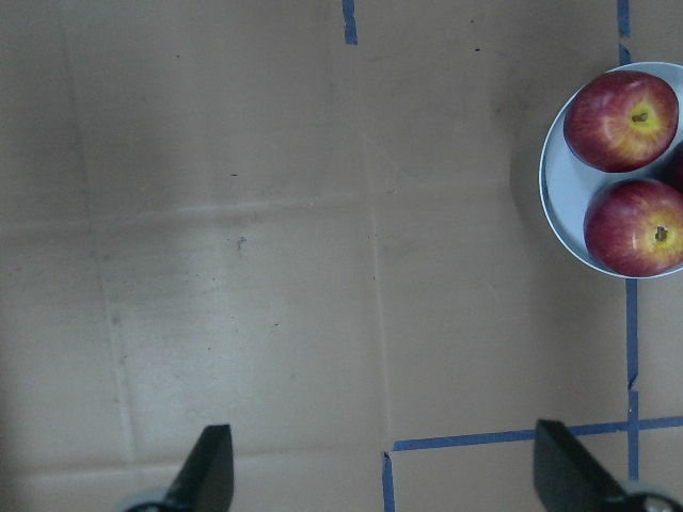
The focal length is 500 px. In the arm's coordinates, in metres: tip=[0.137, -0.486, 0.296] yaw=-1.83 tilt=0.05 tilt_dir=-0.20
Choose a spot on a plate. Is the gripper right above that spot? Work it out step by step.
Plate: pixel (568, 181)
Spot straight below the gripper: (360, 302)
Gap right in the image ≈ 0.184 m
Gap up in the image ≈ 0.105 m
Image right, in the arm's axes = (cos(yaw), sin(yaw)) = (cos(-1.83), sin(-1.83)) = (-0.256, -0.967)
Image up, in the arm's axes = (-sin(yaw), cos(yaw)) = (0.967, -0.256)
Move = gap right · image right + gap up · image up = 0.184 · (-0.256, -0.967) + 0.105 · (0.967, -0.256) = (0.054, -0.205) m
New position = tip + move = (0.137, -0.486) + (0.054, -0.205) = (0.191, -0.691) m
Distance to move = √(0.054² + (-0.205)²) = 0.212 m
Lined up (within 0.02 m)? 0.212 ≥ 0.02, so no
